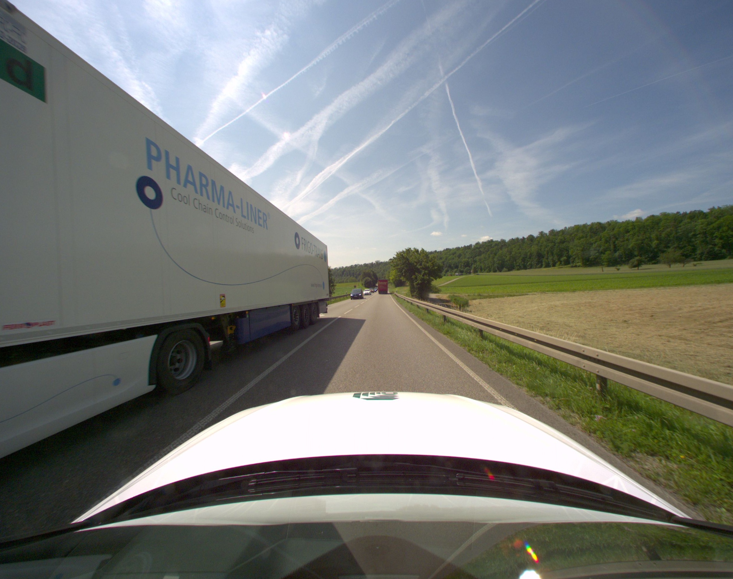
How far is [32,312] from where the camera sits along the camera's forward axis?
248cm

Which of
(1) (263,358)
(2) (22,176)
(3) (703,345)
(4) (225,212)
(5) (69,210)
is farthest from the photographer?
(3) (703,345)

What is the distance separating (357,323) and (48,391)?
9877 millimetres

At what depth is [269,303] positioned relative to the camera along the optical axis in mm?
7422

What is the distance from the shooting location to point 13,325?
92.7 inches

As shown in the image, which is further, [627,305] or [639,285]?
[639,285]

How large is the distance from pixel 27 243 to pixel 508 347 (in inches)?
293

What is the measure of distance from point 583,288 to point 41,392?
326 feet

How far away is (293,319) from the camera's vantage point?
9.53 meters

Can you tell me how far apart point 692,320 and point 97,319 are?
37804 mm

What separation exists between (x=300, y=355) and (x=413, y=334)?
13.7ft

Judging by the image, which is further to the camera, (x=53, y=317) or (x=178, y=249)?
(x=178, y=249)

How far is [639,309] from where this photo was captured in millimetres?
33641

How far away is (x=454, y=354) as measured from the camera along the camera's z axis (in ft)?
20.4

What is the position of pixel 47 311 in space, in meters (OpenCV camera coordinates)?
(-3.04, 0.22, 2.57)

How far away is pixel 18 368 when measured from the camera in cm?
235

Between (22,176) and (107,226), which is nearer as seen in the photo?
(22,176)

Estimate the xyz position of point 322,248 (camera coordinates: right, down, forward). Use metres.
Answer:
(-2.57, -2.01, 14.36)

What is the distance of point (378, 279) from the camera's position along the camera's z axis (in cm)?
7186

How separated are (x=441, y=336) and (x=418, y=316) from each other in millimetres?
5970

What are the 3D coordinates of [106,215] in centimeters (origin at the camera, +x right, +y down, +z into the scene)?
(-303, -81, 313)

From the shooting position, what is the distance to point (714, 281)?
74426 millimetres

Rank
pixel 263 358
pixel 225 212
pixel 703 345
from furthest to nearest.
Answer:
pixel 703 345 → pixel 263 358 → pixel 225 212
